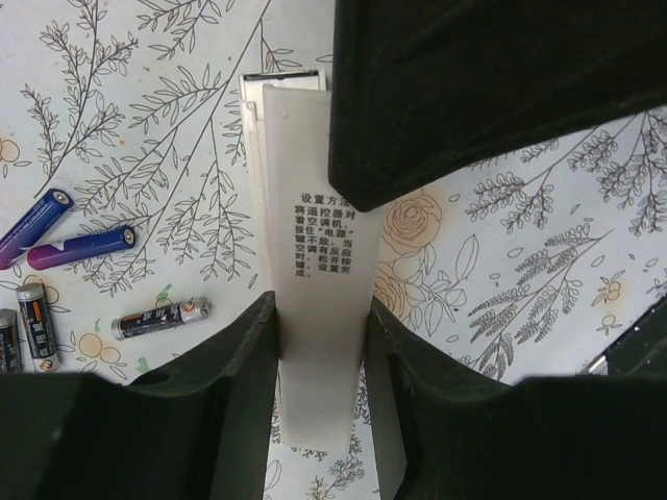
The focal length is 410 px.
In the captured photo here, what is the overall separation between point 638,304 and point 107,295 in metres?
0.238

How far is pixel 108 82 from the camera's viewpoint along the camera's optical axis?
0.153 meters

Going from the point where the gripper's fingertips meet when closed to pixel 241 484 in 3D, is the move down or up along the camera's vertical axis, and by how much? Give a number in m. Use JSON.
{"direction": "down", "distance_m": 0.029}

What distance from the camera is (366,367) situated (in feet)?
0.420

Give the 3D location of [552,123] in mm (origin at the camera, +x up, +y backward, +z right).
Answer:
(19, -60, 34)

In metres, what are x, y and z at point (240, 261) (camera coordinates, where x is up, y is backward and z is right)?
(-0.004, -0.176, -0.037)

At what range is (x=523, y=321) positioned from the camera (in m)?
0.185

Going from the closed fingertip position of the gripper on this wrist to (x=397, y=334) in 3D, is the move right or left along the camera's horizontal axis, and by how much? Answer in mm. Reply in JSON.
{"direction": "right", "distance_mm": 19}

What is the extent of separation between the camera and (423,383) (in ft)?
0.226

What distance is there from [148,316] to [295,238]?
104 mm

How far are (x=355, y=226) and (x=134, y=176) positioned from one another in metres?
0.109

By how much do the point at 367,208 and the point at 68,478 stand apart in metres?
0.068

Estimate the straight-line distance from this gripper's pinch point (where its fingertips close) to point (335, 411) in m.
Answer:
0.042

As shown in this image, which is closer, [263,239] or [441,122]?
[441,122]

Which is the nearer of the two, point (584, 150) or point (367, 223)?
point (367, 223)

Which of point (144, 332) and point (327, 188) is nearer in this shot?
point (327, 188)

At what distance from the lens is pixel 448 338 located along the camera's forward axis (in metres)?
0.188

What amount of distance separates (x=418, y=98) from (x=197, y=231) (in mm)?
129

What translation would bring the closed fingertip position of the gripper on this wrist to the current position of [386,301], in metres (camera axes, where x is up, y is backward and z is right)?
(-0.003, -0.033, 0.028)

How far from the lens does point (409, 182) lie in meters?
0.078

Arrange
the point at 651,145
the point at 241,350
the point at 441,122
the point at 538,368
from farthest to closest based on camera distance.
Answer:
the point at 538,368, the point at 651,145, the point at 241,350, the point at 441,122

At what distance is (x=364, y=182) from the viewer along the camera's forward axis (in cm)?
8.1

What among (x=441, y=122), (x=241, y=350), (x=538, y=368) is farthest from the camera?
(x=538, y=368)

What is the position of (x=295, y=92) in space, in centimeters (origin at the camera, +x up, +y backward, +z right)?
(3.2, -8.2, -0.6)

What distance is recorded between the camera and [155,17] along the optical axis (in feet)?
0.481

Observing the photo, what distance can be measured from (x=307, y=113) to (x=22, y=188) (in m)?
0.147

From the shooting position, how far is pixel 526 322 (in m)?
0.185
